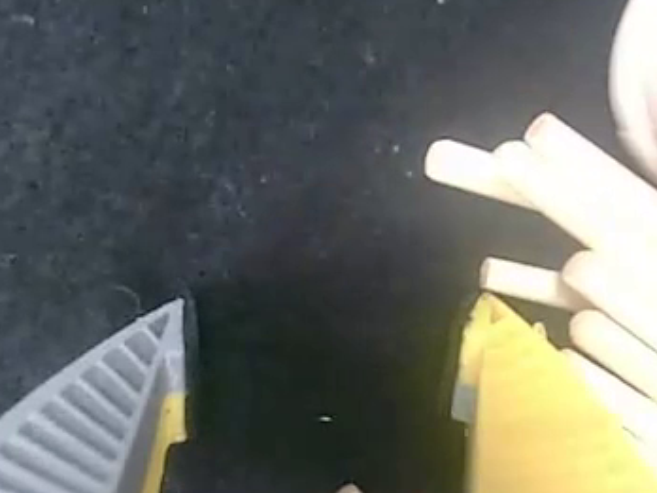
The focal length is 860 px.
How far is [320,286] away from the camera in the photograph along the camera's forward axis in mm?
123

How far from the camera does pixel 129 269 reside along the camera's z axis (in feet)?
0.392

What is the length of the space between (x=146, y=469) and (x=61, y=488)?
0.014 meters

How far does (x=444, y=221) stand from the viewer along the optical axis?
12.2 cm

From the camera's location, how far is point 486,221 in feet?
0.403

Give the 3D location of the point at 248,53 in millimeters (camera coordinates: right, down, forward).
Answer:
(-11, -26, 113)

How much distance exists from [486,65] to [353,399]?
0.052 m

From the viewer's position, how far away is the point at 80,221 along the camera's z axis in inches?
4.61

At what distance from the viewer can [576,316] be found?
4.85 inches

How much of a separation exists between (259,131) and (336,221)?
0.017m

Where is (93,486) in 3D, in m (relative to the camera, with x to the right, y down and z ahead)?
(-0.024, 0.025, 0.090)

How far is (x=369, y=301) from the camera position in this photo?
125mm

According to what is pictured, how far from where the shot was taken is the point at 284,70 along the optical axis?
0.375 ft

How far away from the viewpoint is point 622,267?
120mm

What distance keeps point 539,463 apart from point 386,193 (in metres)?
0.043

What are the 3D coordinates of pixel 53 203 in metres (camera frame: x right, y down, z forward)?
(-0.038, -0.006, 0.116)

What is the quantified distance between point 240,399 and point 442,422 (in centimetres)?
3.0

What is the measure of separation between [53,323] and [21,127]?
28 mm
